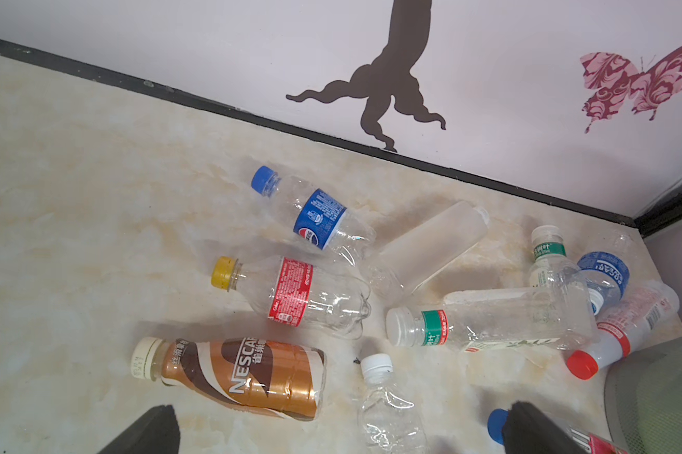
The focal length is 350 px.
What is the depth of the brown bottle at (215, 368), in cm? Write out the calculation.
True size ≈ 16.3 cm
Edges: (132, 354), (322, 387)
Size in pixels = √((322 - 132)² + (387 - 354)²) = 193 px
Depth = focal length × true size / size in pixels = 350 × 16.3 / 193 = 29.6 cm
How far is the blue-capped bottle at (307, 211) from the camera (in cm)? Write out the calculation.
True size ≈ 15.7 cm
Edges: (254, 175), (368, 252)
Size in pixels = √((368 - 254)² + (252 - 175)²) = 138 px
Depth = focal length × true size / size in pixels = 350 × 15.7 / 138 = 39.8 cm
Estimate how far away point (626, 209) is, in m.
0.700
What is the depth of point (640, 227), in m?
0.703
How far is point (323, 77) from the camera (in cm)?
49.6
